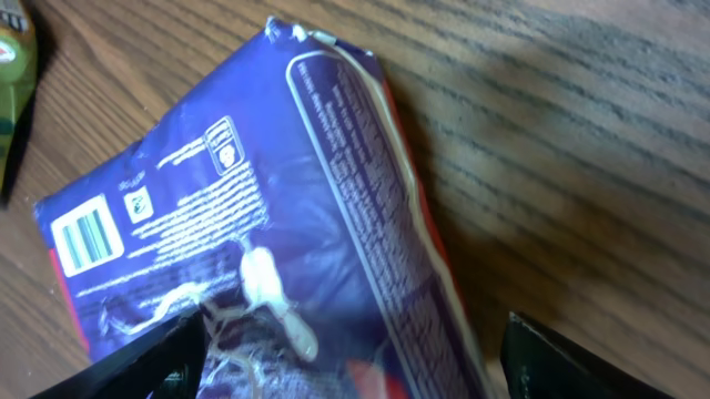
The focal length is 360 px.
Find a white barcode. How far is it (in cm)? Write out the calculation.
Pixel: (84, 232)
Edges: (74, 210), (96, 264)
Apparent span = sqrt((96 - 74)^2 + (264 - 210)^2) = 58 px
Physical span: about 1.8 cm
Depth = focal length * physical span / apparent span = 360 * 1.8 / 58 = 11.2 cm
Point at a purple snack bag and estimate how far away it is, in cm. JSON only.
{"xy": [252, 220], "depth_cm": 8.6}
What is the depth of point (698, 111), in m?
0.091
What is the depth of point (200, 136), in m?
0.088
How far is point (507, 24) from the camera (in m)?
0.104
